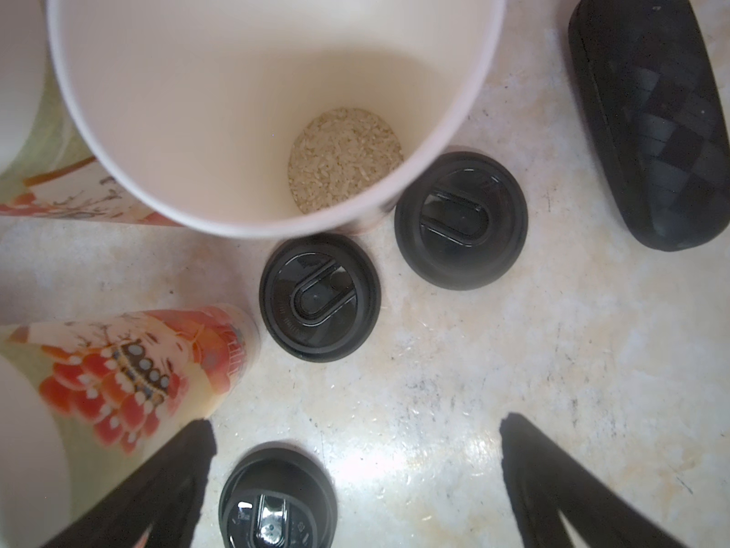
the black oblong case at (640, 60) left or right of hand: right
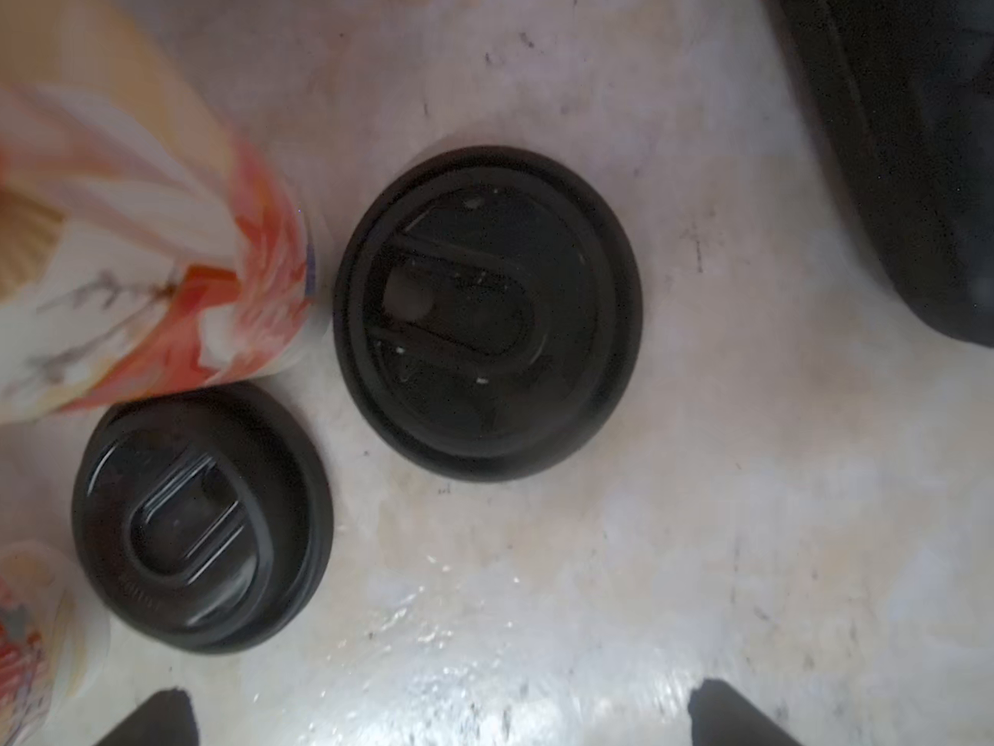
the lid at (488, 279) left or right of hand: right
